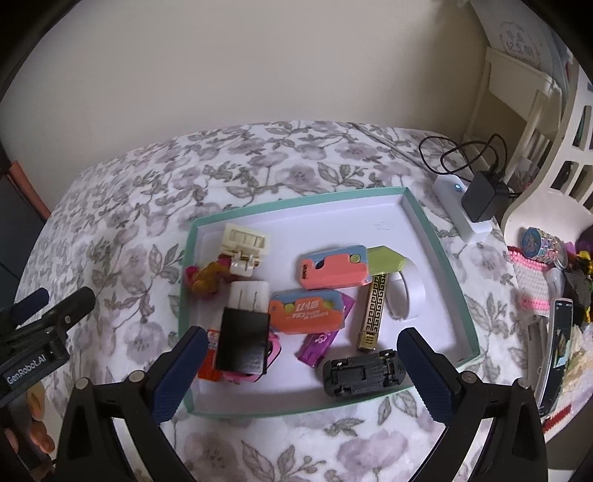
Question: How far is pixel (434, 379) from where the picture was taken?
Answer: 6.7 centimeters

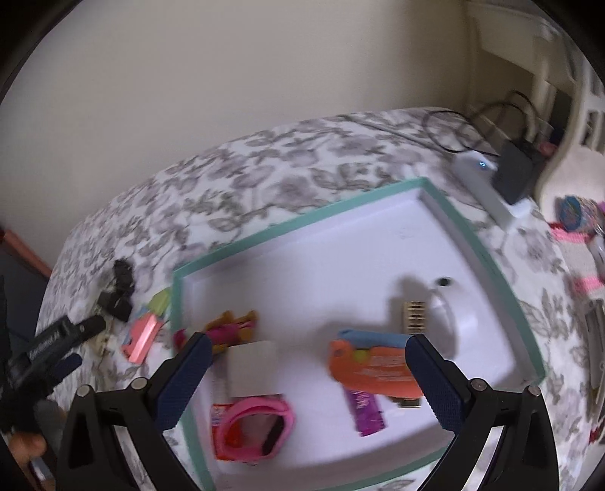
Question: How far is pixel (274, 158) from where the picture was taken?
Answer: 33.0 centimeters

